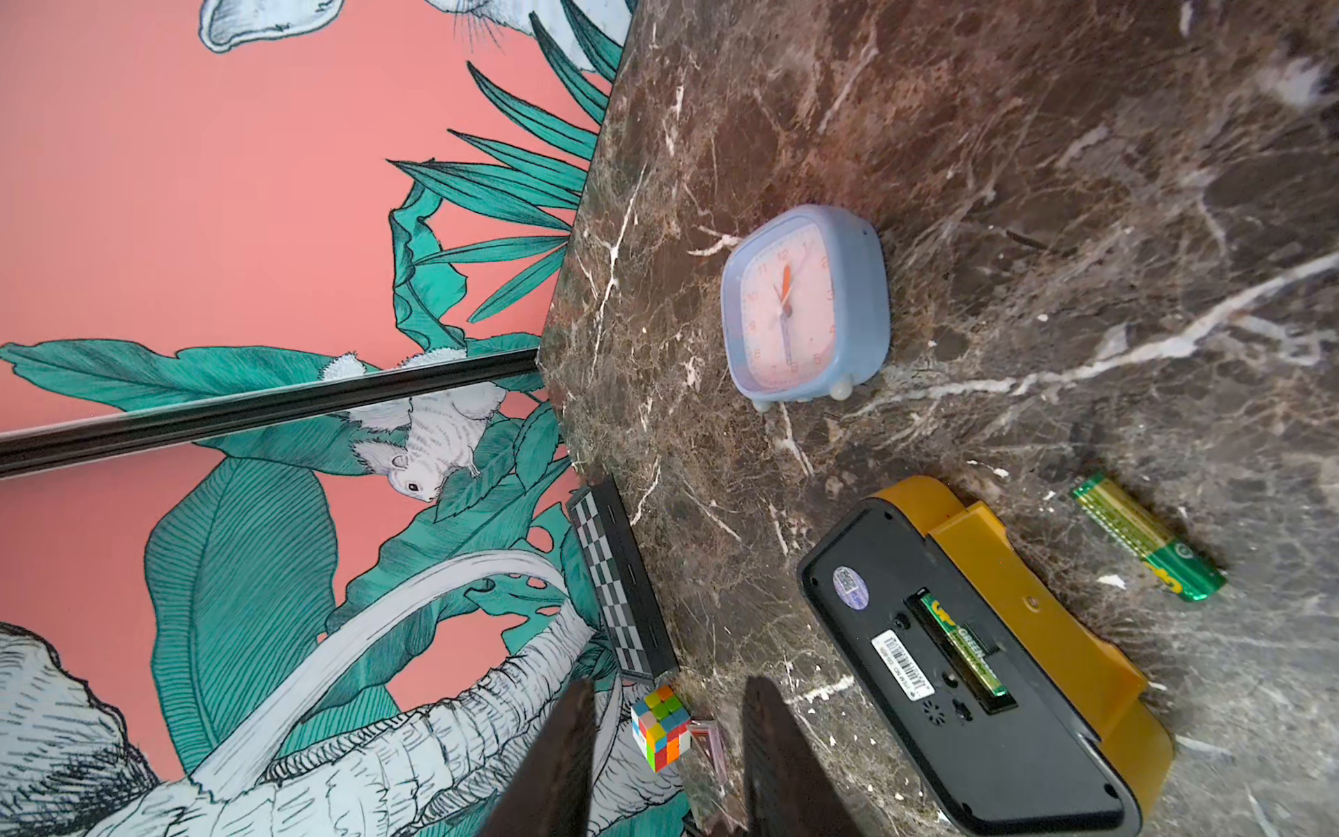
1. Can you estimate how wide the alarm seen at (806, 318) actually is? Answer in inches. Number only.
3.8
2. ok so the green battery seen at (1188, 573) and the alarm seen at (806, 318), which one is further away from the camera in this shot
alarm
